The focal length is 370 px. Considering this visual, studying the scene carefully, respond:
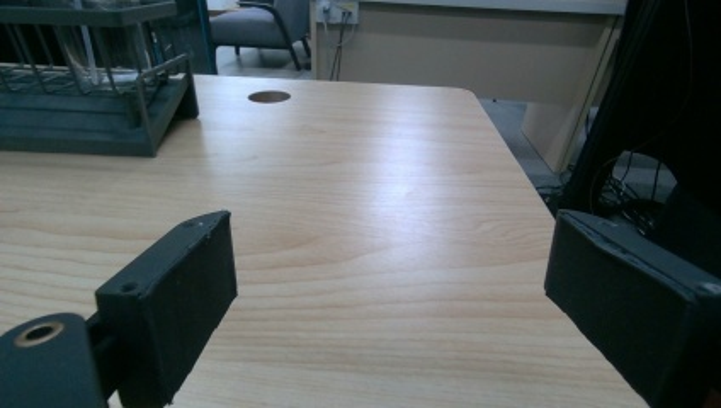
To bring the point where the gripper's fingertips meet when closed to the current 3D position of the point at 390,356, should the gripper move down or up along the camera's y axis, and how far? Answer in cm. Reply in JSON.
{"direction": "down", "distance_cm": 5.5}

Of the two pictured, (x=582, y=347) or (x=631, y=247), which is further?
(x=582, y=347)

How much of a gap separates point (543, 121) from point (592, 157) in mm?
713

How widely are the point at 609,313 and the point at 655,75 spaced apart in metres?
1.352

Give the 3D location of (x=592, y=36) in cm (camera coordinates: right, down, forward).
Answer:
(92.4, -66.3, 145.5)

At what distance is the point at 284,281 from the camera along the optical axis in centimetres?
18.2

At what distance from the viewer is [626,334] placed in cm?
7.2

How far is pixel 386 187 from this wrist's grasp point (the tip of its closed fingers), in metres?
0.153

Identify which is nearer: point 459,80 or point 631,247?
point 631,247

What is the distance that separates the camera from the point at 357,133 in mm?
349

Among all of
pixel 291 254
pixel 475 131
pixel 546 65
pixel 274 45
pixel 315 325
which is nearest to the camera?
pixel 315 325

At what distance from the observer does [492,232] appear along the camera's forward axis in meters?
0.222

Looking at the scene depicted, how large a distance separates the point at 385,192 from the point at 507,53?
149.9 centimetres

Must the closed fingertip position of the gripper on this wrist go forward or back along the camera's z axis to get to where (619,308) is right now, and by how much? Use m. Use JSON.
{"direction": "back", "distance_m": 0.039}

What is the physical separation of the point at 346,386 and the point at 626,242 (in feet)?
0.345

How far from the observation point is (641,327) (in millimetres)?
68

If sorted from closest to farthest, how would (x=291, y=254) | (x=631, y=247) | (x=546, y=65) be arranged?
1. (x=631, y=247)
2. (x=291, y=254)
3. (x=546, y=65)

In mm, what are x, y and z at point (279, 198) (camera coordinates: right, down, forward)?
(-54, -4, 248)

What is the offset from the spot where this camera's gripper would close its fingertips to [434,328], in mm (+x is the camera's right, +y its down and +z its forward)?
(24, 48, 49)

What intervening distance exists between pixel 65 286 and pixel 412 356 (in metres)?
0.165

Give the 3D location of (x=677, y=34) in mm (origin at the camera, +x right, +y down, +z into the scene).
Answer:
(872, -464, 1009)

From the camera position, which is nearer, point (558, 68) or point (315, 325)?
point (315, 325)

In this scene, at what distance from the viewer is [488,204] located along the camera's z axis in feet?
0.819

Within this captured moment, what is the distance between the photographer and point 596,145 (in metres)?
1.212

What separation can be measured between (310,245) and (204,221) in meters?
0.122

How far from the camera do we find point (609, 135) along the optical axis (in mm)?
1185

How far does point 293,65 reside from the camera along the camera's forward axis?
338.2cm
